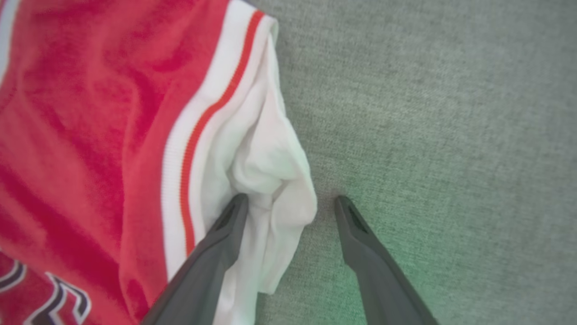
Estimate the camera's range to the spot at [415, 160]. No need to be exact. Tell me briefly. About 3 inches from the camera.
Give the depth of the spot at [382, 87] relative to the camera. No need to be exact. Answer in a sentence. The depth is 3 inches.
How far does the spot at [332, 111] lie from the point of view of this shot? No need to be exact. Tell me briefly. About 3 inches.
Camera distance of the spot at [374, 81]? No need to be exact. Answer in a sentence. I'd say 3 inches.
